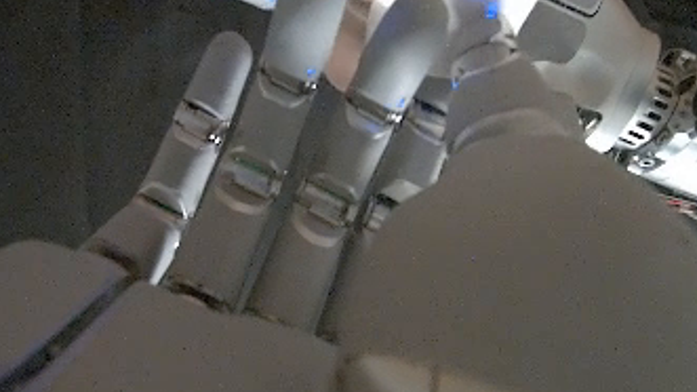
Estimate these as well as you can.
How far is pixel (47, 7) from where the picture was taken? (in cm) I'd estimate 55 centimeters.
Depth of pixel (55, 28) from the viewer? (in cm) Pixel (55, 28) sits about 55 centimeters away.
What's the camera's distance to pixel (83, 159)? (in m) Roughly 0.60 meters from the viewpoint.
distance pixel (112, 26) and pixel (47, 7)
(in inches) Around 3 inches.
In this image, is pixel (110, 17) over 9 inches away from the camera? yes
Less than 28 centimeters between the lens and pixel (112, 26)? no
